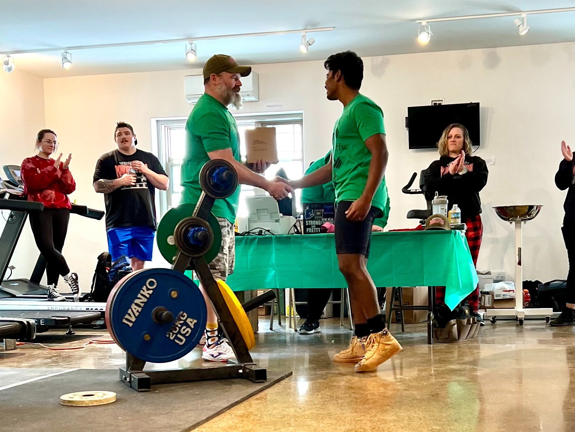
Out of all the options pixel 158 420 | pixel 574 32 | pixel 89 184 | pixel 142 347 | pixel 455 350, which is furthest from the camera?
pixel 89 184

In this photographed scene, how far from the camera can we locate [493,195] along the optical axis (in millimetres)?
7415

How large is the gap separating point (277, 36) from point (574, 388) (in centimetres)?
518

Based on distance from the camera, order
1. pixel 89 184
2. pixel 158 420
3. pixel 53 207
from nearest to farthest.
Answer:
pixel 158 420 → pixel 53 207 → pixel 89 184

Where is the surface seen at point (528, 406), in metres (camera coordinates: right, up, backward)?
(0.84, -0.67, -2.35)

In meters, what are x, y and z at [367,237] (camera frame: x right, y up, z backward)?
(0.39, -0.10, -3.26)

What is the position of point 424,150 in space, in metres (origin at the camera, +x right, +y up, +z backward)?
(1.56, 0.74, -7.66)

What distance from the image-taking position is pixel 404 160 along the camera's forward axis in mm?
7685

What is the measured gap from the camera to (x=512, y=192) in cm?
738

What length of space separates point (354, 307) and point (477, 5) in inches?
158

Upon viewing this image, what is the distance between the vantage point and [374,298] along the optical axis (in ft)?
10.4

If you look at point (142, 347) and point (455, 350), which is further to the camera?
point (455, 350)

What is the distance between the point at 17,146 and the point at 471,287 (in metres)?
6.03

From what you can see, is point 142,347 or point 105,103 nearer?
point 142,347

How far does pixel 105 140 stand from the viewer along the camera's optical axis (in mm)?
8446

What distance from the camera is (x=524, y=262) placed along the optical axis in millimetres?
7312

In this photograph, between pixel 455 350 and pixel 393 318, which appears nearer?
pixel 455 350

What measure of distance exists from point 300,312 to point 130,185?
199 cm

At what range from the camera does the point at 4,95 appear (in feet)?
26.1

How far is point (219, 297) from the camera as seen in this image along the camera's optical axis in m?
2.88

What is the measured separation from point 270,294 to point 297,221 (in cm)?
166

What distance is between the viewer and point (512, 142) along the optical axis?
7.41 m

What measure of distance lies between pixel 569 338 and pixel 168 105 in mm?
5582
